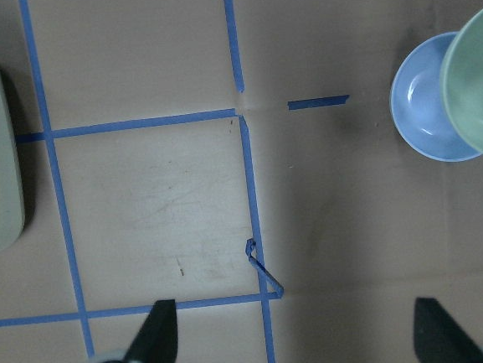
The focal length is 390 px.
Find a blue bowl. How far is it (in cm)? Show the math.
Position in the image: (422, 123)
Edge pixels: (418, 46), (441, 160)
Span in pixels = sqrt((441 - 418)^2 + (160 - 46)^2) = 116 px
Actual span: about 12.8 cm
Distance from the camera = focal length * actual span / span in pixels = 390 * 12.8 / 116 = 43.0 cm
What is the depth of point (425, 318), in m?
0.135
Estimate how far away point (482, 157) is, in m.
0.475
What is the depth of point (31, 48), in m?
0.461
